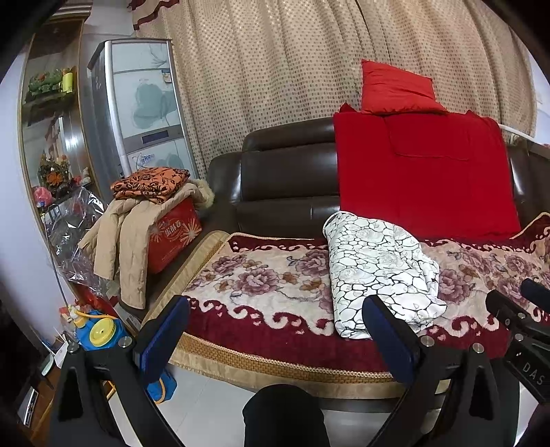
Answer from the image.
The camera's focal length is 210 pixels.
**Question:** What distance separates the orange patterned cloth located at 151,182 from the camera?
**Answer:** 23.6 in.

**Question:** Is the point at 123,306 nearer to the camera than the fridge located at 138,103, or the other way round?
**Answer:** The point at 123,306.

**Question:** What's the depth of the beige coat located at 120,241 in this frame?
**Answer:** 21.0 in.

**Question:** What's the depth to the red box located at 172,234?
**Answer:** 27.5 in.

